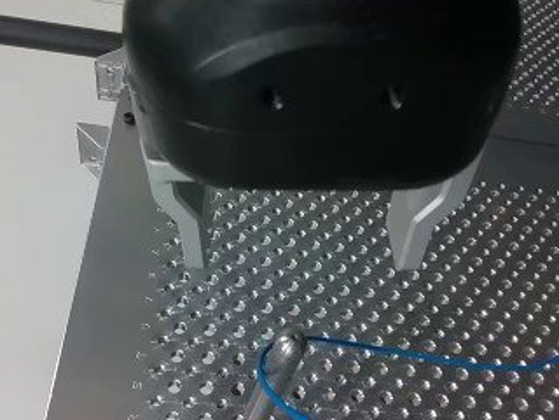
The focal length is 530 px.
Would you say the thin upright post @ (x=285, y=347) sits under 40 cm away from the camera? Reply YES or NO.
YES.
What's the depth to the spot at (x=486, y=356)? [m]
0.39
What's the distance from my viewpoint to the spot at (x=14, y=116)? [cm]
45
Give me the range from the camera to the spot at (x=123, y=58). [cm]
54
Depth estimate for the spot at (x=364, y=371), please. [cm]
36
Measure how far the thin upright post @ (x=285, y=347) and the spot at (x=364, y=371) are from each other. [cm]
19
